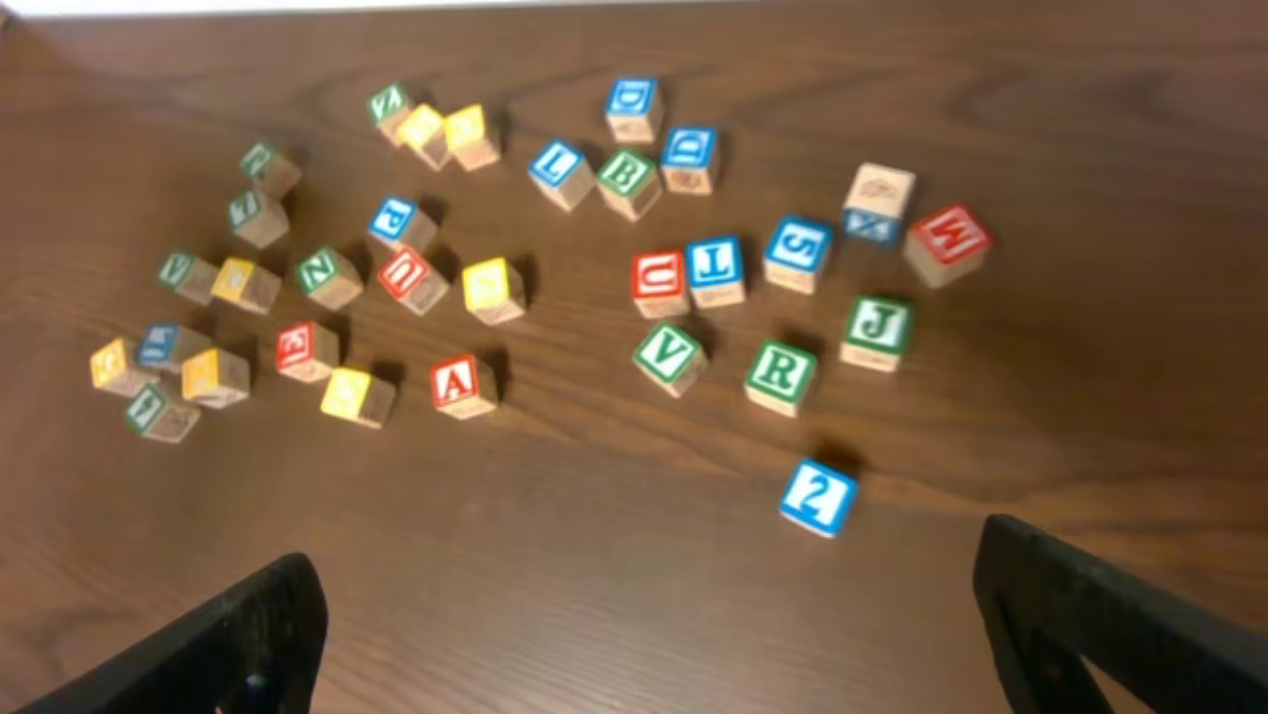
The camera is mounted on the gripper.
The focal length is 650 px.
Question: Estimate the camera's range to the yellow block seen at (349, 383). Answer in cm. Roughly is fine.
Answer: I'd say 42 cm.

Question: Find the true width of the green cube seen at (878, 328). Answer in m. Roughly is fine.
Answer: It's about 0.03 m across.

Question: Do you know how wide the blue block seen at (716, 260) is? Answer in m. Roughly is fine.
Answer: The blue block seen at (716, 260): about 0.03 m.

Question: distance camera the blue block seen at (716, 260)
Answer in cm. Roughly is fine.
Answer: About 38 cm.

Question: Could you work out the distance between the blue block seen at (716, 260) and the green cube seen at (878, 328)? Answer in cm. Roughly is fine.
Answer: Just about 10 cm.

